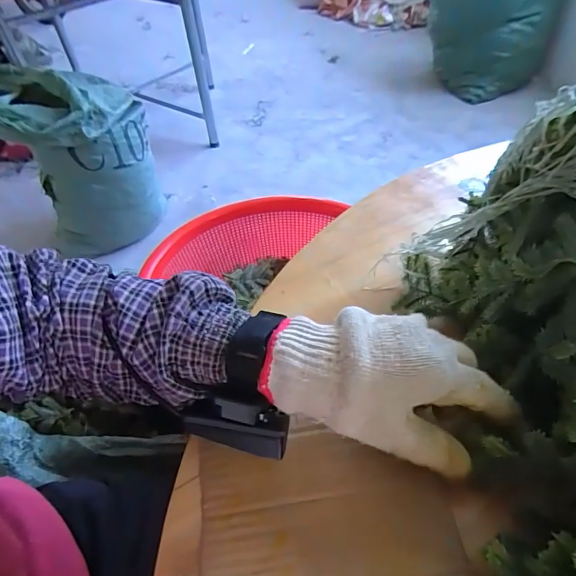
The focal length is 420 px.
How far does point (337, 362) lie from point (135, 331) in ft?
0.46

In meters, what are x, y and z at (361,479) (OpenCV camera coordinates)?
(0.053, 0.140, 0.286)

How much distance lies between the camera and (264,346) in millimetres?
276

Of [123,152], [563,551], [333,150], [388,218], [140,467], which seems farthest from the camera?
[333,150]

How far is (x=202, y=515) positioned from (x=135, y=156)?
138.6cm

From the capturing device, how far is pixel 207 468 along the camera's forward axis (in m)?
0.30

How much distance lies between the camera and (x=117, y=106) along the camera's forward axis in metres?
1.37

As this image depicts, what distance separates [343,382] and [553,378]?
14.6cm

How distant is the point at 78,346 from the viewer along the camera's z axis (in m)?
0.30

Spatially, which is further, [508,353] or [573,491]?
[508,353]

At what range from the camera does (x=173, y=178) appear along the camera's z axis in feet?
6.45

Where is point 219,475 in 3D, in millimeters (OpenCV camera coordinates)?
(-50, 139, 295)

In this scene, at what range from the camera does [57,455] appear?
57.3cm

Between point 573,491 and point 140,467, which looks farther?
point 140,467

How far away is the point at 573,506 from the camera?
236 mm

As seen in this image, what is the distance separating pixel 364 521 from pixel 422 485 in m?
0.05

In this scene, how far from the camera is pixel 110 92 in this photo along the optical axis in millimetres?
1420

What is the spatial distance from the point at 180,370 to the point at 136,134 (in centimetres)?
132.4

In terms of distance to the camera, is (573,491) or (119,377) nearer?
(573,491)

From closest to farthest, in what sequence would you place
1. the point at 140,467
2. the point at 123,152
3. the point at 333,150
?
the point at 140,467 → the point at 123,152 → the point at 333,150

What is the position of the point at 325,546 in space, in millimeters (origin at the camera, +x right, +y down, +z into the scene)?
(24, 170, 253)

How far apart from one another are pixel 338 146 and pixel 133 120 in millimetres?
1064

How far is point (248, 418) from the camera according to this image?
0.27m
